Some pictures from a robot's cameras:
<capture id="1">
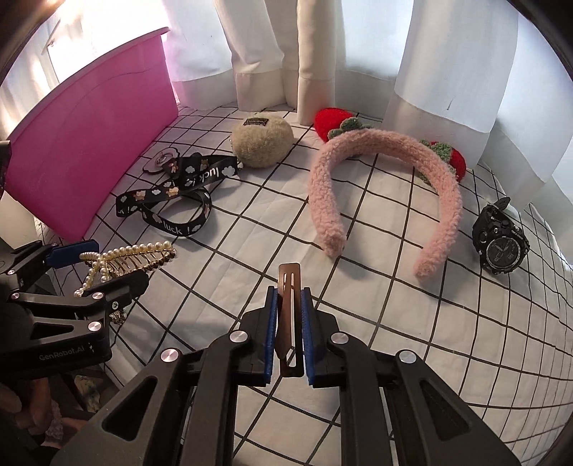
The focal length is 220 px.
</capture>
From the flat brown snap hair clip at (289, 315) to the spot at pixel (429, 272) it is 105 millimeters.
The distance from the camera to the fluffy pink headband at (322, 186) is 174 millimeters.
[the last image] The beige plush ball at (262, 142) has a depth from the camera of 198 millimeters.
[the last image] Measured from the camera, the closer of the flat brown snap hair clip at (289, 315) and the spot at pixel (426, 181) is the flat brown snap hair clip at (289, 315).
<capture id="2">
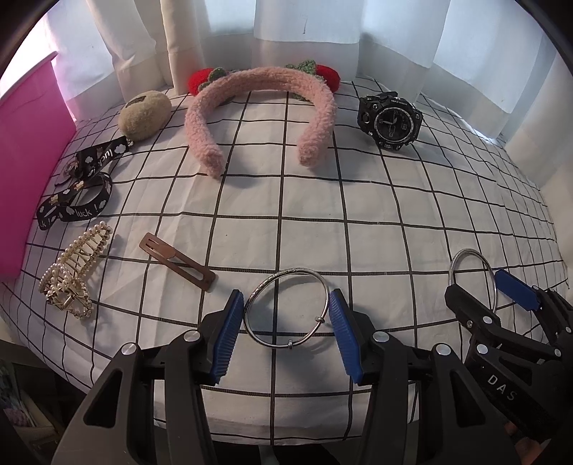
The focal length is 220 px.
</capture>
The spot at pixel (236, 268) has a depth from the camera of 138 millimeters.
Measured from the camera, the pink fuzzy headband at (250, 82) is 207 millimeters away.
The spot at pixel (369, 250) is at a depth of 146 millimeters.
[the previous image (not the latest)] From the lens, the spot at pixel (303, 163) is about 225 millimeters away.
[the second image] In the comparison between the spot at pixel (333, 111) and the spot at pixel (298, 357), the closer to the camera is the spot at pixel (298, 357).
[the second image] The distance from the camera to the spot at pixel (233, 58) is 253 millimeters.
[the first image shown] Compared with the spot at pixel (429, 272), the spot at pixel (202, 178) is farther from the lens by 69 millimeters.
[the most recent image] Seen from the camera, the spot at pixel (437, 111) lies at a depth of 251 millimeters.
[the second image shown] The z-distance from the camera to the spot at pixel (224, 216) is 153 millimeters.
